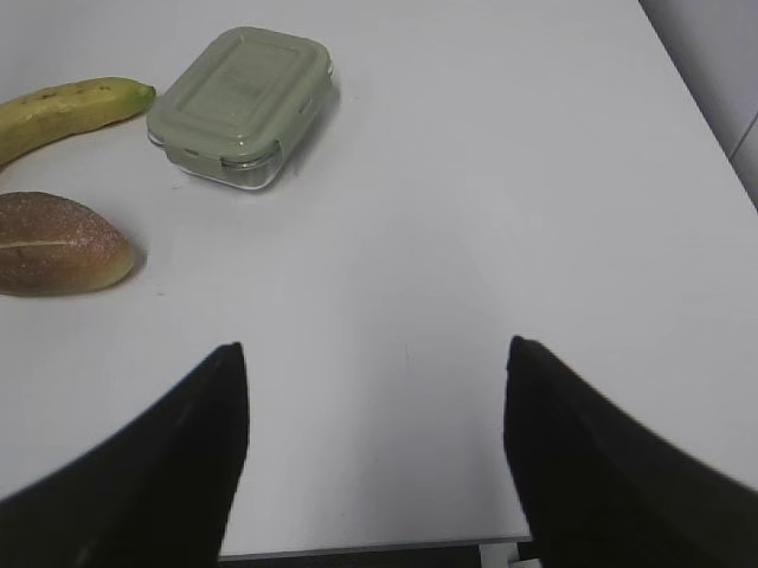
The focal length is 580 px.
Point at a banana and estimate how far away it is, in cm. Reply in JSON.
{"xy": [65, 113], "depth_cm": 47.1}
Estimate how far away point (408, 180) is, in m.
0.452
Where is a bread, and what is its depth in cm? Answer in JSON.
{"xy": [59, 243], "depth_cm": 36.2}
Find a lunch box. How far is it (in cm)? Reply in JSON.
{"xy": [243, 107], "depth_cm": 42.1}
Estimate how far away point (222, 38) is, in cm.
47.6
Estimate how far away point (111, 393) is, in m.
0.359
